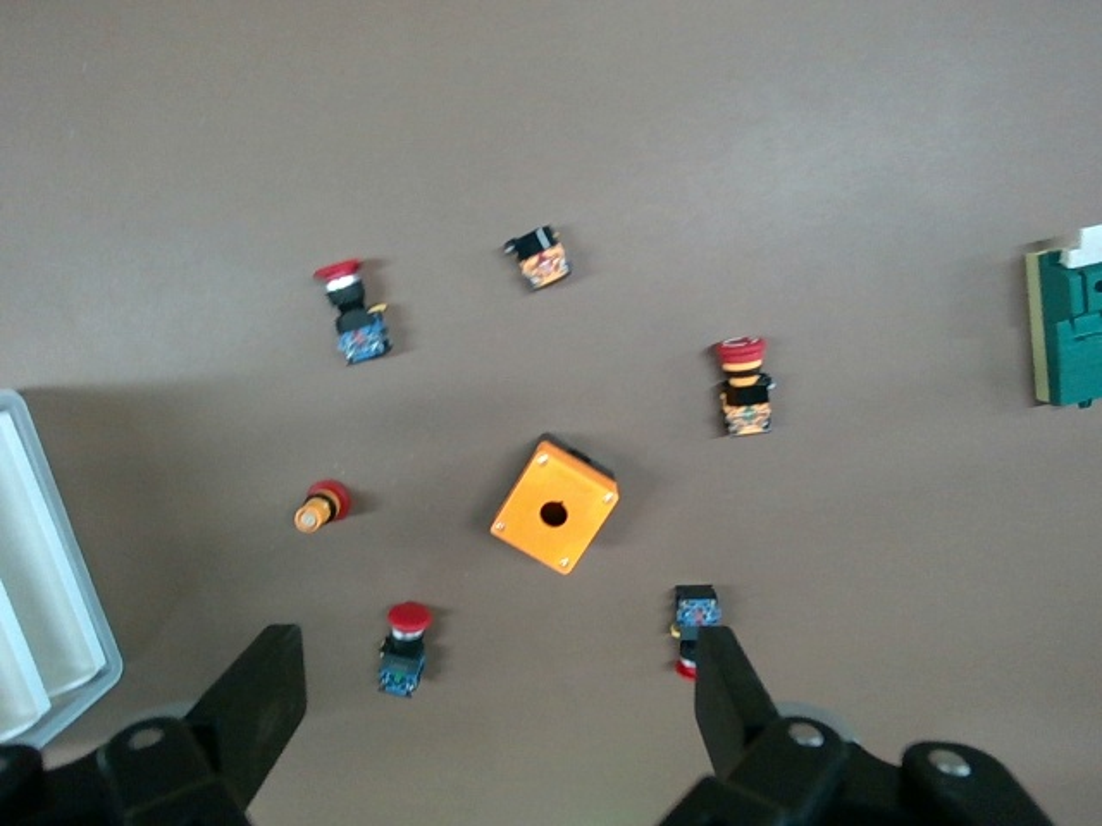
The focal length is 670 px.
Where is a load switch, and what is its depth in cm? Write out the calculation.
Position in the image: (1064, 327)
Edges: (1063, 250), (1063, 405)
Apparent span = 405 - 250 = 155 px
Real span ≈ 12.0 cm
Distance from the camera = focal length · real span / apparent span = 670 · 12.0 / 155 = 51.9 cm
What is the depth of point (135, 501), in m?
0.596
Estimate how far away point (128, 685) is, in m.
0.640
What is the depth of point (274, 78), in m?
0.512
